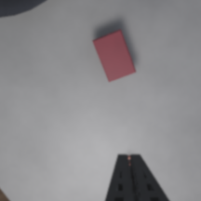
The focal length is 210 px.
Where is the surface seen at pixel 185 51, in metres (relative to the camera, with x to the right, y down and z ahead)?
(0.086, -0.050, 0.209)

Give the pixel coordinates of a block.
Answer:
[115,55]

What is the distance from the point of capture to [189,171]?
0.834 ft

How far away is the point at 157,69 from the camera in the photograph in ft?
0.709

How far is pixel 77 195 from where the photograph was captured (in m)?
0.274

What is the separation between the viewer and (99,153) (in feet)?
0.830

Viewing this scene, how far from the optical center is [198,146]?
0.243m

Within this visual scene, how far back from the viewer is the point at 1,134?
0.824ft

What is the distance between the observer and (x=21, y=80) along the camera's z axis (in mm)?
229

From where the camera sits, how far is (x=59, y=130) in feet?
0.806
